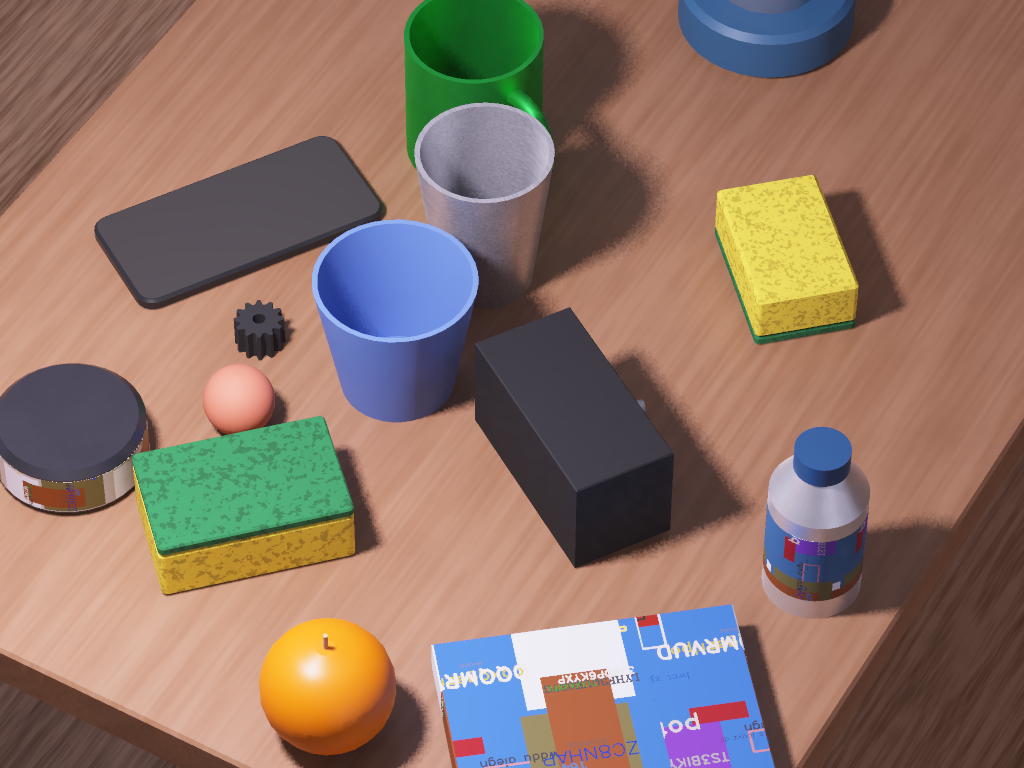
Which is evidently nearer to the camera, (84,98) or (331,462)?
(331,462)

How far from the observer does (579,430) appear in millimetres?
2231

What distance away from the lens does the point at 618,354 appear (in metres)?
2.354

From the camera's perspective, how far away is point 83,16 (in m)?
3.432

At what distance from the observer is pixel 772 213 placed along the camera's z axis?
2377mm

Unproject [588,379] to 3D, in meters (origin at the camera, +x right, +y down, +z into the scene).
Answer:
(0.041, -0.002, 2.255)

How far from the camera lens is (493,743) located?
2.150 m

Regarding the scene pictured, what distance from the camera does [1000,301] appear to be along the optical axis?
7.815ft

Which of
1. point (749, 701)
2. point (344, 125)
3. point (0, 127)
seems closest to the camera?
point (749, 701)

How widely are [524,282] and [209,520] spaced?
262 mm

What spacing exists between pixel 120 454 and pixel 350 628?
0.191m

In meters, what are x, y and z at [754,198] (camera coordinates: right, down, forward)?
(0.138, -0.106, 2.385)

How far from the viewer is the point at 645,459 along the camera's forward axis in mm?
2218

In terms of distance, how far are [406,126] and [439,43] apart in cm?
5.2

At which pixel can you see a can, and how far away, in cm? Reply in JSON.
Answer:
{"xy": [70, 437], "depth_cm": 226.6}

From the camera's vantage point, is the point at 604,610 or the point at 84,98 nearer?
the point at 604,610

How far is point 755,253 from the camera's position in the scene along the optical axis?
2.356 meters

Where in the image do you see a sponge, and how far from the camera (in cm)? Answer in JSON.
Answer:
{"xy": [786, 259], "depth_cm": 235.3}

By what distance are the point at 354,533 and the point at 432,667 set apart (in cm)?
9.1
